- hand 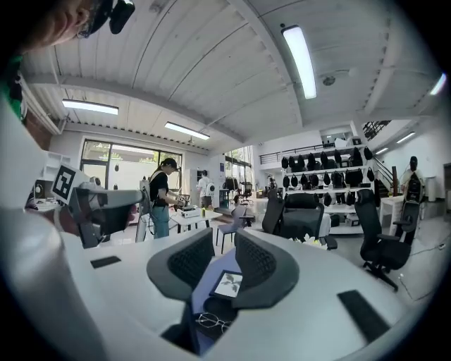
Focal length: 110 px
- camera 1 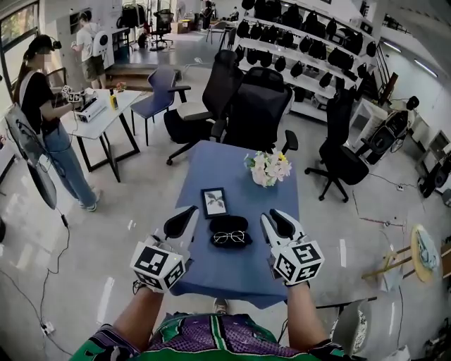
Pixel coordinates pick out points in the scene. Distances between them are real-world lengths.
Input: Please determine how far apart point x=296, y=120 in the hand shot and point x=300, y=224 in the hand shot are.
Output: roughly 2.76 m
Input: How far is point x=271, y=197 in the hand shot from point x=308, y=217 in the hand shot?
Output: Just about 0.58 m.
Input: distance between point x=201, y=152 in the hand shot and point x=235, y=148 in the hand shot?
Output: Around 1.63 m.
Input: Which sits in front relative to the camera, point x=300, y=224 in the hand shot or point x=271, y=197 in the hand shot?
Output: It's point x=300, y=224 in the hand shot.
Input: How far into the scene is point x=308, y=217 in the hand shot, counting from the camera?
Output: The camera is 0.98 m from point x=308, y=217 in the hand shot.
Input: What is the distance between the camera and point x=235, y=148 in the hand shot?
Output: Point x=235, y=148 in the hand shot sits about 4.01 m away.
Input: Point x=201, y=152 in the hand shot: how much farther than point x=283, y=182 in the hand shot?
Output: It's 2.43 m deeper.
